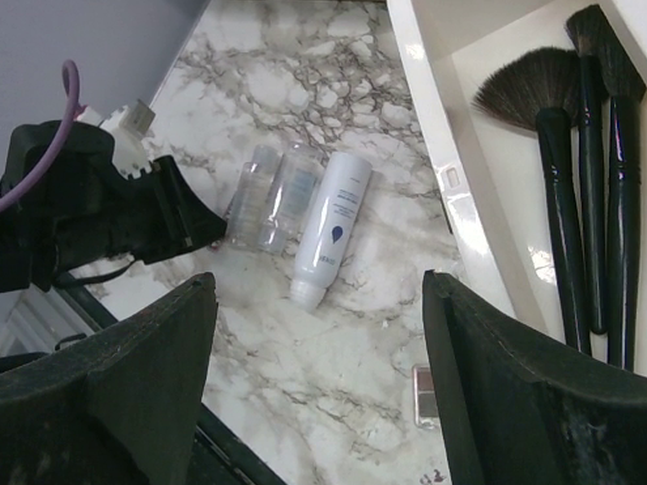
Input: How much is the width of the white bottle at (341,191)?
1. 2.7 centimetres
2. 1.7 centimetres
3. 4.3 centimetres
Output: 3.
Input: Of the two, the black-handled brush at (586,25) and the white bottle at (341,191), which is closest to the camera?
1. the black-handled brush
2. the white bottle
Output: 1.
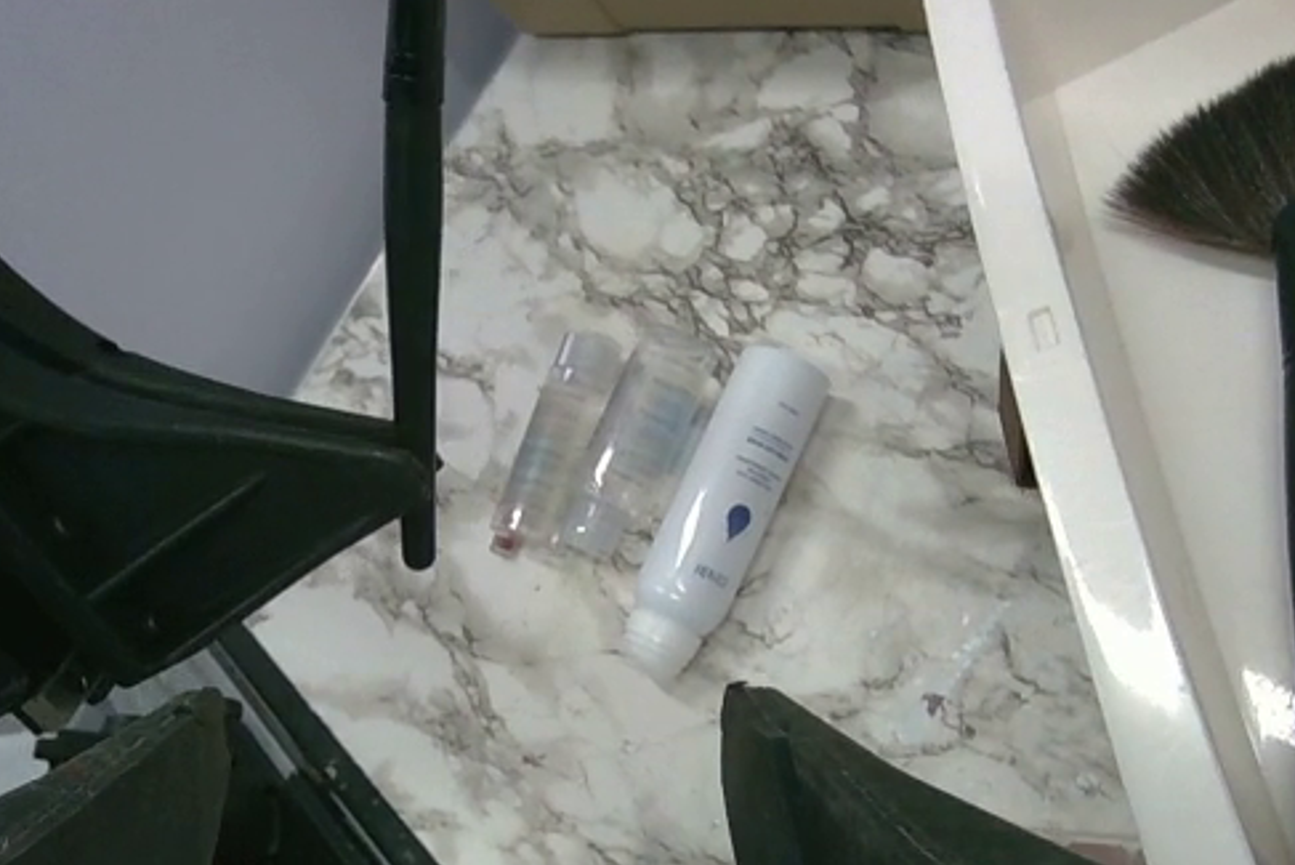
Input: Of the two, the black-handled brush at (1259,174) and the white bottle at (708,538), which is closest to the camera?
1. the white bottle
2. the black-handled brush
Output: 2.
